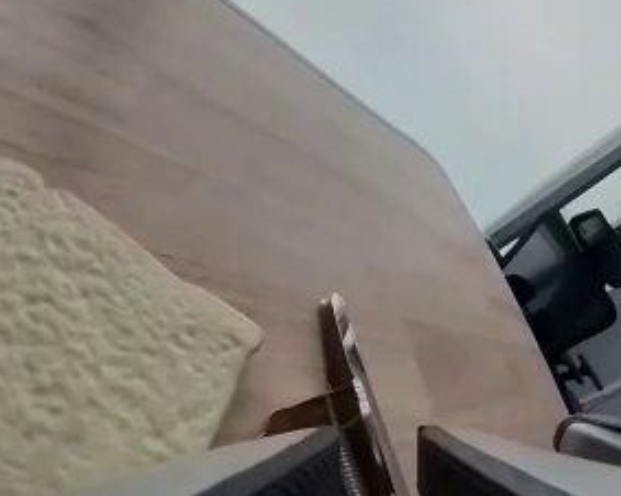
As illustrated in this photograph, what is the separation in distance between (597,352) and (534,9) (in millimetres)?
2704

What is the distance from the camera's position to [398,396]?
0.190 m

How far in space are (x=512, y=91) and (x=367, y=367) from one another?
119.8cm

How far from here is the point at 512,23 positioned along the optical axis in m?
0.779

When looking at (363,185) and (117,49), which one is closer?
(117,49)

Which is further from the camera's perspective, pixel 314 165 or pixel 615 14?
pixel 615 14

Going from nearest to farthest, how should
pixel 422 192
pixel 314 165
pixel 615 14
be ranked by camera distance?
pixel 314 165, pixel 422 192, pixel 615 14

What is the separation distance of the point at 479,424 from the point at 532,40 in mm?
1159

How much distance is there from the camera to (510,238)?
1477 mm

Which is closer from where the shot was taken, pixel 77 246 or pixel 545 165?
pixel 77 246

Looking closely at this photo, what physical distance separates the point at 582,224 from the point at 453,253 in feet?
3.807

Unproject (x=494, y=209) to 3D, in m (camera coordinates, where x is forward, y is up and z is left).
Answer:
(1.461, 0.202, -0.899)

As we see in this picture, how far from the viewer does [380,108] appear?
1.009 meters

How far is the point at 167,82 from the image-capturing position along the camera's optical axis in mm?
231

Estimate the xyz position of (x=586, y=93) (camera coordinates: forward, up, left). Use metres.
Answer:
(0.959, 0.642, -1.051)

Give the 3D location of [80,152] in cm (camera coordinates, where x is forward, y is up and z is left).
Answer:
(15.2, 4.7, 11.5)

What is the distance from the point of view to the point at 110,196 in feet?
0.496

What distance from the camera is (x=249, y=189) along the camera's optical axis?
0.723 feet

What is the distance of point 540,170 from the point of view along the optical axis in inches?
50.14

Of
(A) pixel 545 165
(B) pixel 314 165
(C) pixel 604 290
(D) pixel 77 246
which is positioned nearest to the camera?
(D) pixel 77 246

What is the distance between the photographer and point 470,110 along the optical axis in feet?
3.380

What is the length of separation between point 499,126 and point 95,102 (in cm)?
128.4

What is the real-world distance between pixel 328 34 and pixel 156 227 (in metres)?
0.874
